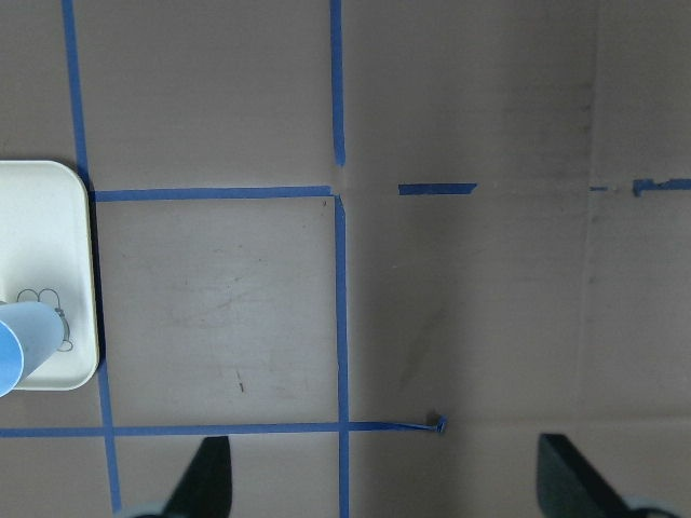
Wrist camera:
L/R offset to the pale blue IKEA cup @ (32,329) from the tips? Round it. Roughly 29 centimeters to the left.
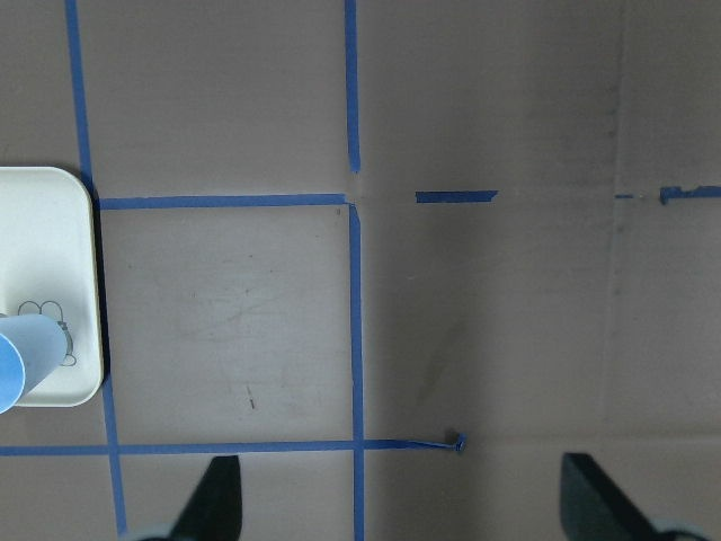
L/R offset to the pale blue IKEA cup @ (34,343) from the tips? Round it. Roughly 29 centimeters to the left.
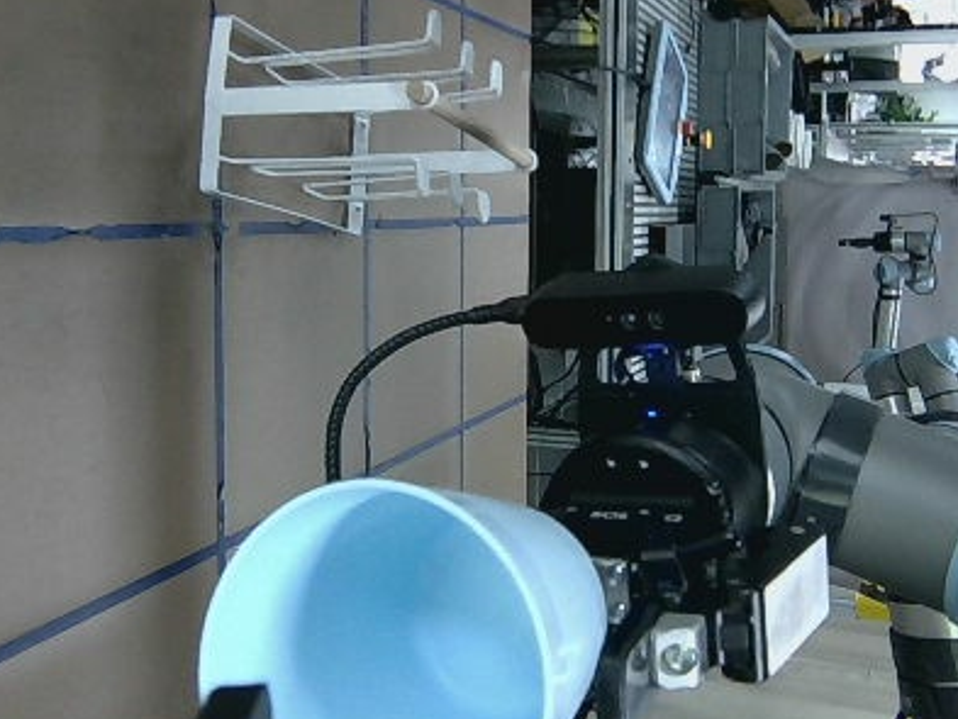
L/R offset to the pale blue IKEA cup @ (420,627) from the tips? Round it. Roughly 4 centimeters to the left.
